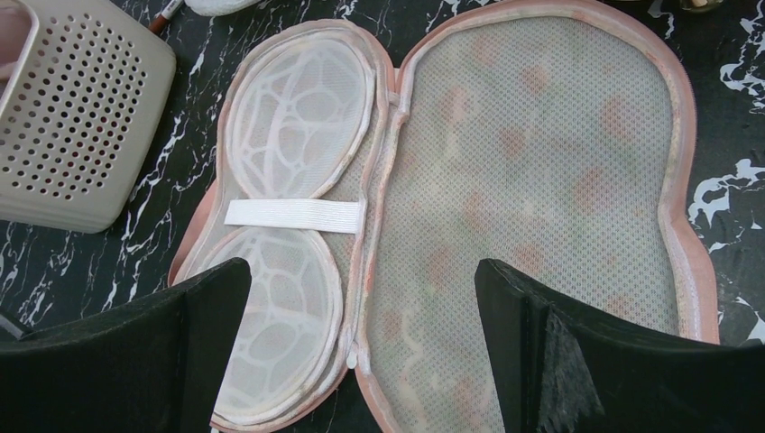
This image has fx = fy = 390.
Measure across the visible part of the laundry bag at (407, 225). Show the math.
Real size ≈ 36.7 cm
Edge pixels: (178, 250), (684, 196)
Apparent size = √((684 - 178)² + (250 - 196)²) = 509 px
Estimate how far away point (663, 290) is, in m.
0.202
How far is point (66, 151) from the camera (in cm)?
36.0
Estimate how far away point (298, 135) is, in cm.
33.4
